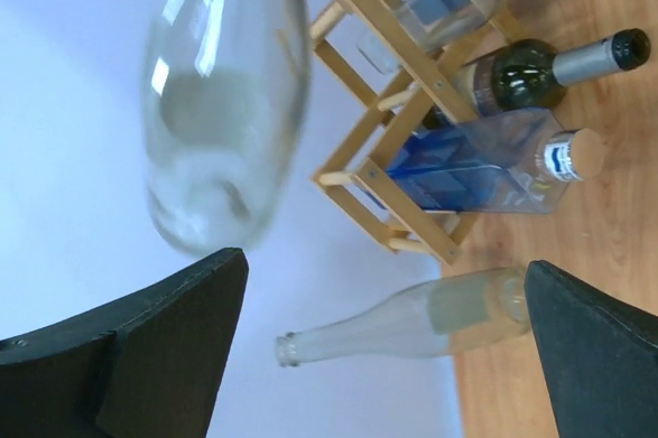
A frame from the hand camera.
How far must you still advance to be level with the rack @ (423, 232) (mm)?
174

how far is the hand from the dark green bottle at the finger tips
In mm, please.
319

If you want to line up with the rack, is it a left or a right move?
right

